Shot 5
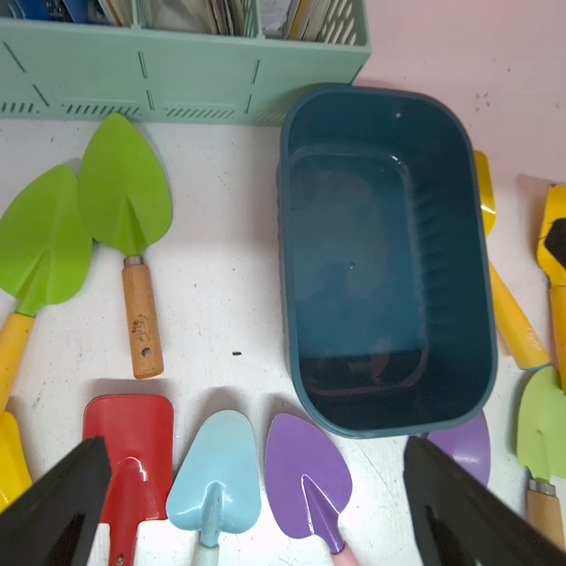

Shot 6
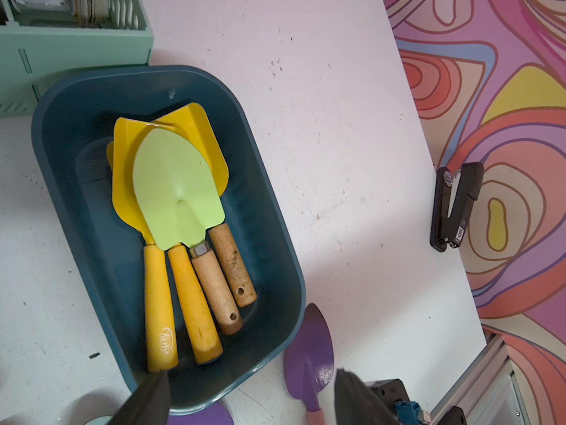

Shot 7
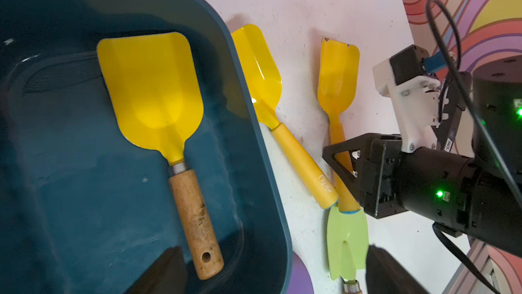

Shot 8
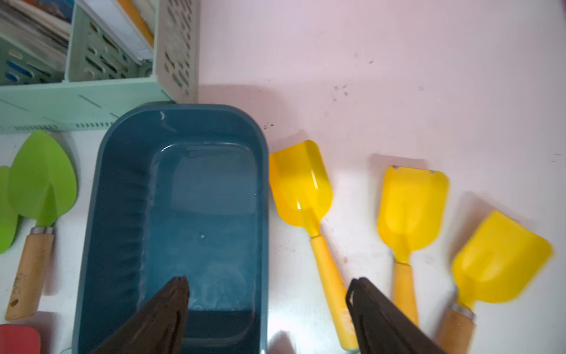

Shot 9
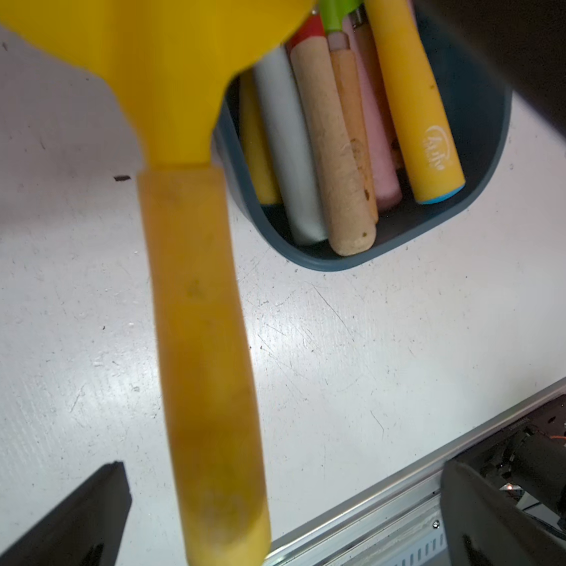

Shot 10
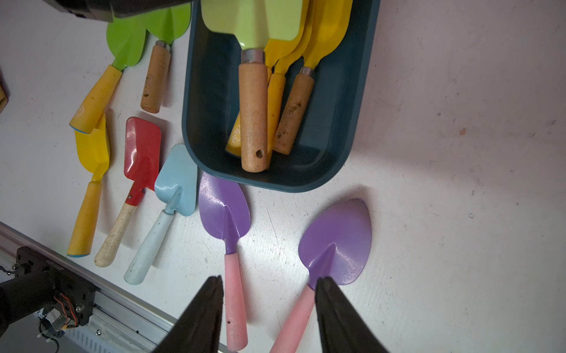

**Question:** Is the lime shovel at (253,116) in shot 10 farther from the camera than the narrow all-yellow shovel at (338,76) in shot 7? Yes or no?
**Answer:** No.

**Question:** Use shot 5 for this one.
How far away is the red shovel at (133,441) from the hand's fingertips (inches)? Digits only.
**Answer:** 7.3

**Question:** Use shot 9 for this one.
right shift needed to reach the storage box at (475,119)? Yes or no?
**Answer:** Yes.

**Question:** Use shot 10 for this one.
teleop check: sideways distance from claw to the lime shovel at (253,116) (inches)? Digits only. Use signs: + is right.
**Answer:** -0.8

